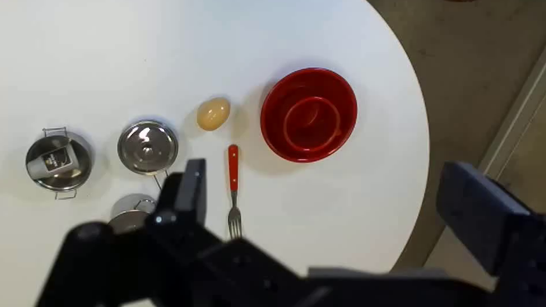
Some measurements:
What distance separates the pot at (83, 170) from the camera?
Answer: The camera is 69.3 centimeters from the pot at (83, 170).
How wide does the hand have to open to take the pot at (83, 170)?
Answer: About 10.0 centimeters, judging by the image.
